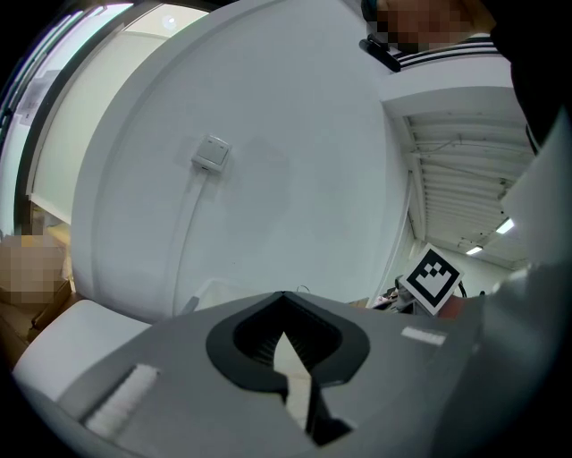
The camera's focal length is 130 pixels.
Which is more close to camera, the spot at (268, 258) or the spot at (180, 145)?
A. the spot at (268, 258) B. the spot at (180, 145)
B
Checking: how far is the spot at (373, 114) from my camera right now?
A. 272.9 inches B. 126.1 inches C. 26.9 inches D. 58.3 inches
C
Which one is closer up, the spot at (317, 216) or the spot at (187, 214)?
A. the spot at (317, 216) B. the spot at (187, 214)
B
How far away from the viewer does the spot at (254, 280) sit?
A. 12.6 inches B. 18.6 inches
B
What's the depth of the spot at (211, 293) in this frame?
A. 5.6 inches B. 10.6 inches C. 1.6 inches D. 2.9 inches
B
